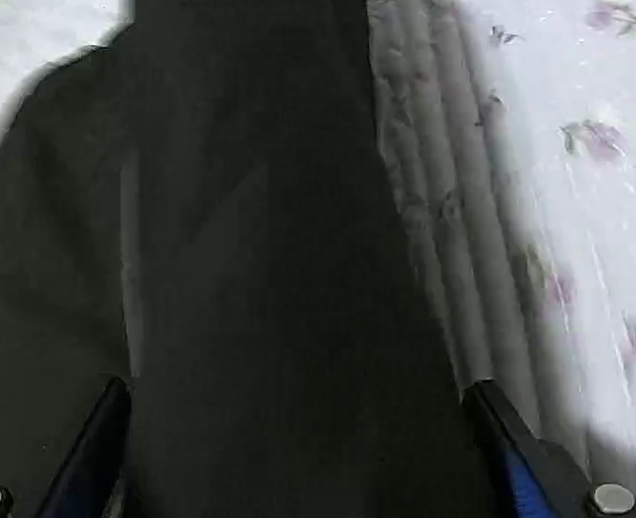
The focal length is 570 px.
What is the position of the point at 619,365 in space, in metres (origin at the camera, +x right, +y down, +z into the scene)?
(0.064, 0.023, 0.107)

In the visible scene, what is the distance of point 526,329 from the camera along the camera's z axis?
125 millimetres

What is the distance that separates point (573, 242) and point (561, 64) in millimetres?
49

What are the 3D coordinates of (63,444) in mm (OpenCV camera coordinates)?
(-45, 33, 90)

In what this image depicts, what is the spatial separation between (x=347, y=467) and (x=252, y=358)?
0.024 m

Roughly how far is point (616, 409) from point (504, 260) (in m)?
0.046

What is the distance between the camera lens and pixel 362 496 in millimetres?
84

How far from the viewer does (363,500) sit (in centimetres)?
8.4

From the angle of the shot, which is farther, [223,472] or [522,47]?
[522,47]

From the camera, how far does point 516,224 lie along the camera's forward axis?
0.135 meters

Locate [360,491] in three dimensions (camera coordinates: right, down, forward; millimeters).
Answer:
(7, 37, 84)

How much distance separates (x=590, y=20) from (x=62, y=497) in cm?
16.2

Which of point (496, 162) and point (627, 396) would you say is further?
point (496, 162)

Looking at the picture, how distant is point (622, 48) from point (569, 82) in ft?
0.058

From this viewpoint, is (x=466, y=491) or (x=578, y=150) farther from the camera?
(x=578, y=150)

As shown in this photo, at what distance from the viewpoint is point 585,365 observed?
4.43 inches

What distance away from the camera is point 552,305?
0.400 ft

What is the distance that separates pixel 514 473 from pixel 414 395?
0.023 meters

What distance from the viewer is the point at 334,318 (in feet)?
0.320

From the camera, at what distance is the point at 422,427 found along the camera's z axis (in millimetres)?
93

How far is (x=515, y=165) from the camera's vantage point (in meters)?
0.139
